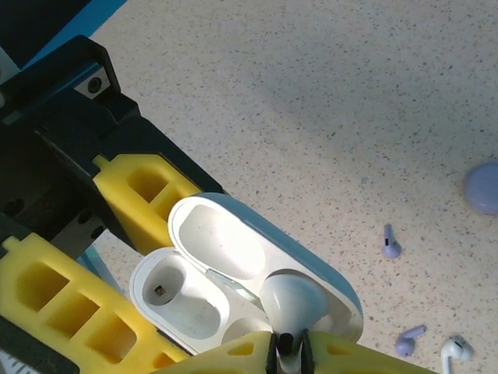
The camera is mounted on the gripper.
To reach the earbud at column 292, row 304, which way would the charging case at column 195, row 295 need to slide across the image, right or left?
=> right
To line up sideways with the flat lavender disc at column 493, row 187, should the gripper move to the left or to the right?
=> right
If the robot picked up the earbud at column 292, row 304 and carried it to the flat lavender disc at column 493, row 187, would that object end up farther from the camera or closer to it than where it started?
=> farther
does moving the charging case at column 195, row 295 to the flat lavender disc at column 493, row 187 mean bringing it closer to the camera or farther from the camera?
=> farther
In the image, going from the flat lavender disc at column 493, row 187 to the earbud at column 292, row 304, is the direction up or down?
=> down
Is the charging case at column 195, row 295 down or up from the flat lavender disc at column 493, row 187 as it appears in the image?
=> down
